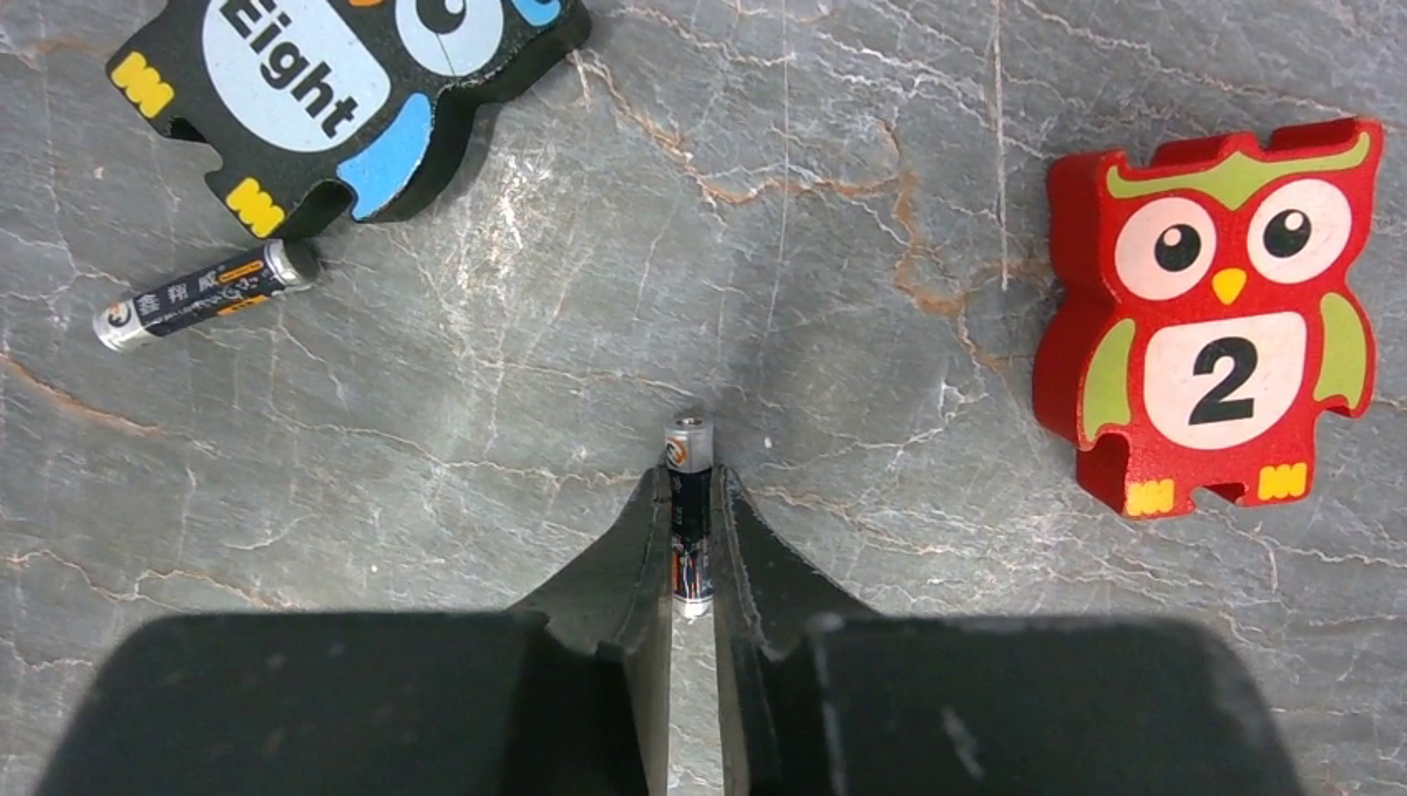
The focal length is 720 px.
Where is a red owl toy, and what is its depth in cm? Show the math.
Position in the image: (1208, 335)
Edges: (1200, 487), (1211, 139)
Size in the image = sqrt((1211 - 1200)**2 + (487 - 139)**2) = 348 px
Actual size ~ 6.3 cm
Depth = focal length * actual size / size in the image = 720 * 6.3 / 348 = 13.0 cm
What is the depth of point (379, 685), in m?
0.032
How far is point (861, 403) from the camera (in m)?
0.150
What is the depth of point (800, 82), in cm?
13.4
